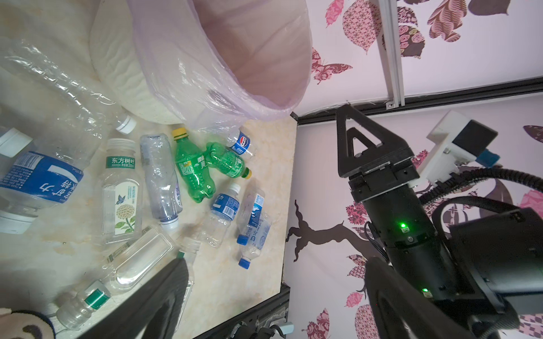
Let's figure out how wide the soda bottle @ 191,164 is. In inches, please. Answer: 2.2 inches
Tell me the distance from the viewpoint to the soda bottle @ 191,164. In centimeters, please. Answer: 41.0 centimeters
